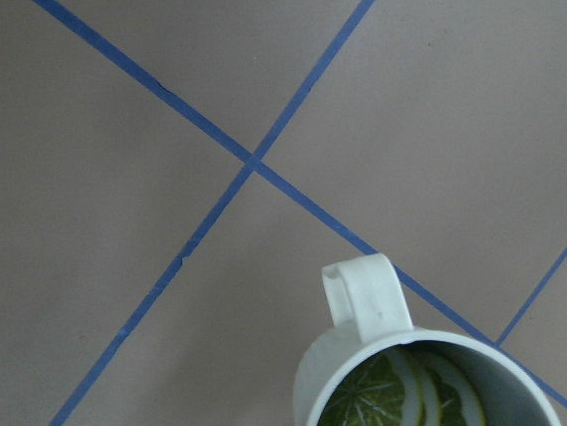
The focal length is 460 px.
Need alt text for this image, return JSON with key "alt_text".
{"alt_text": "White mug viewed from above on a grey surface with crossing blue lines"}
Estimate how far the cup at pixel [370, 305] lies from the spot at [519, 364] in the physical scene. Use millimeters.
524
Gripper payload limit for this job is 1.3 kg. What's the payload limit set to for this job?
The payload limit is 1.3 kg.
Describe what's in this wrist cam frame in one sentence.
A white mug with a handle, seen from above with something green and pale inside, sits on a grey surface crossed by blue lines.
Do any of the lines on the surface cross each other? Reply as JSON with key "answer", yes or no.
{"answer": "yes"}
